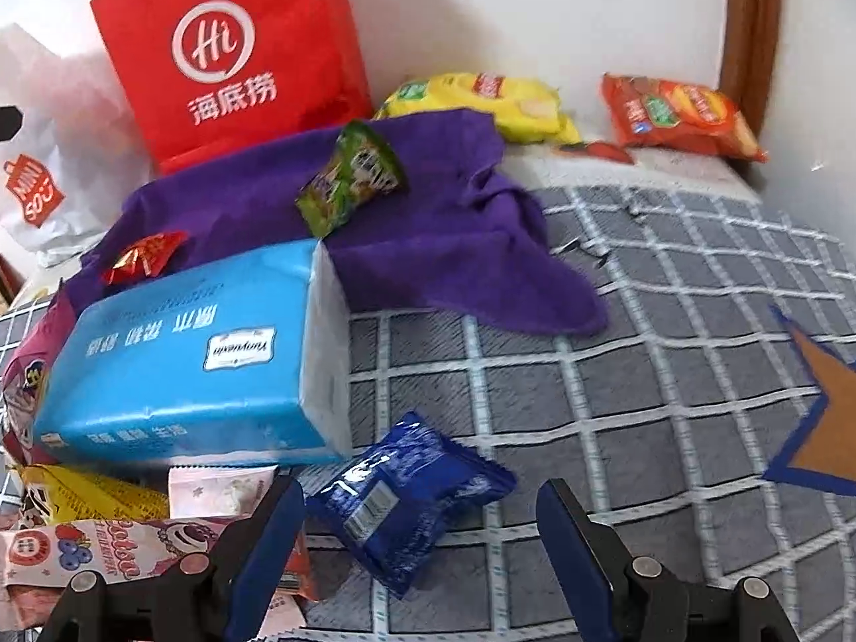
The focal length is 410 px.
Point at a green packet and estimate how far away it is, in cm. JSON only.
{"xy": [361, 170], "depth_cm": 23.8}
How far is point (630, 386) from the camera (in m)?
0.17
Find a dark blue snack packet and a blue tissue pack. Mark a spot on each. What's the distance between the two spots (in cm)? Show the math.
Dark blue snack packet: pixel (397, 496), depth ≈ 13.9 cm
Blue tissue pack: pixel (220, 362), depth ≈ 13.2 cm
Difference in the image plane ≈ 7.8 cm
Depth difference = 13.9 - 13.2 = 0.7 cm
Straight-line distance = sqrt(difference in the image plane^2 + depth difference^2) = sqrt(7.8^2 + 0.7^2) = 7.8 cm
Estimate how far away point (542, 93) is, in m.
0.32
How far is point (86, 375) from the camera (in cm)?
14.0
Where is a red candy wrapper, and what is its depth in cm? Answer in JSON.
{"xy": [144, 260], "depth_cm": 25.0}
